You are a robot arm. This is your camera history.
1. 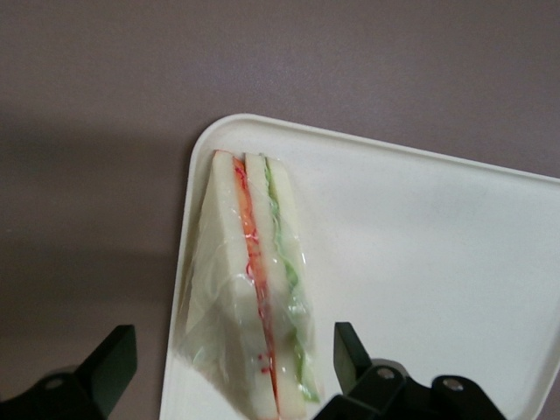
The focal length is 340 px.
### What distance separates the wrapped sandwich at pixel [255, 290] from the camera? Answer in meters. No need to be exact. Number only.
0.17

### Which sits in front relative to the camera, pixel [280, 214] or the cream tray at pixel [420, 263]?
pixel [280, 214]

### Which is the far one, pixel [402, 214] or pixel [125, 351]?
pixel [402, 214]

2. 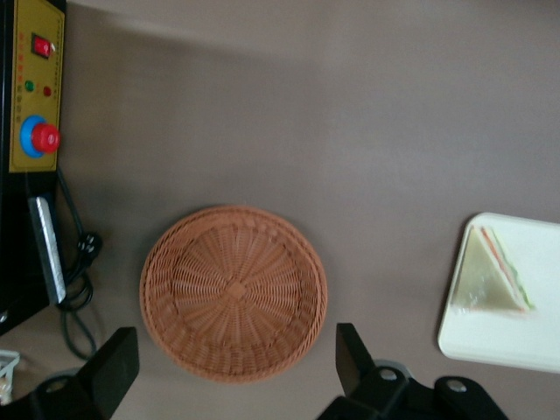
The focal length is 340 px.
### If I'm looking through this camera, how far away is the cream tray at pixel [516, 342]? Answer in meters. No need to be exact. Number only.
0.61

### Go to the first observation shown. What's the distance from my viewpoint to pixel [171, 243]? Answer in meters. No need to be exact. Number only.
0.23

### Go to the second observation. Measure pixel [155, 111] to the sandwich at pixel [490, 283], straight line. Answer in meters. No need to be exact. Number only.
0.63

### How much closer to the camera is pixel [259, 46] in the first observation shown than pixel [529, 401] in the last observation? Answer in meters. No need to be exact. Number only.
0.42

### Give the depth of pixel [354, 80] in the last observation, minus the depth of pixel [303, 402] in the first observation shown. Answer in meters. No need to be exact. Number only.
0.38

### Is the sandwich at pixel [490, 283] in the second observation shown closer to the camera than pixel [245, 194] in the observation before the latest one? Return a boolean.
False

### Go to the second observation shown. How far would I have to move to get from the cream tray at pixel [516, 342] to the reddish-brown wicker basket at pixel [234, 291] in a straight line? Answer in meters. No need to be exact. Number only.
0.52

